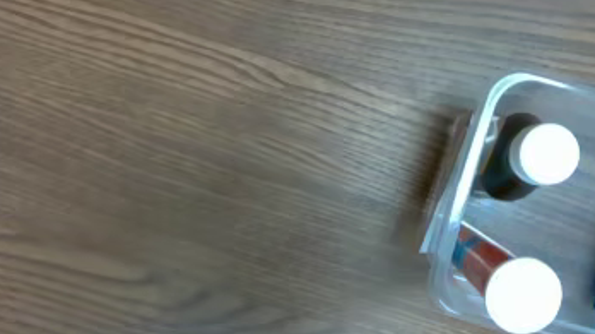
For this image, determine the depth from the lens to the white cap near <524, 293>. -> 24.5 cm.
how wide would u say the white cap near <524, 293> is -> 3.4 cm.
